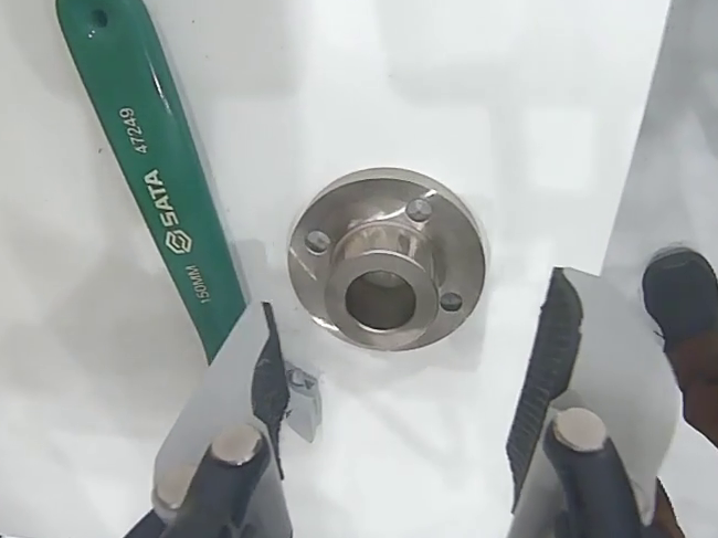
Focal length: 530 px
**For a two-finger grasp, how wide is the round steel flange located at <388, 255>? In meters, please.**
0.056 m.

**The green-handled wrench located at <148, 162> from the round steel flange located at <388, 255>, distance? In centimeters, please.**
6.6 cm.

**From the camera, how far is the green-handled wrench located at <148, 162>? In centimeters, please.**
13.6 cm.

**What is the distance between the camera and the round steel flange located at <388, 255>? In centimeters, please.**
13.8 cm.

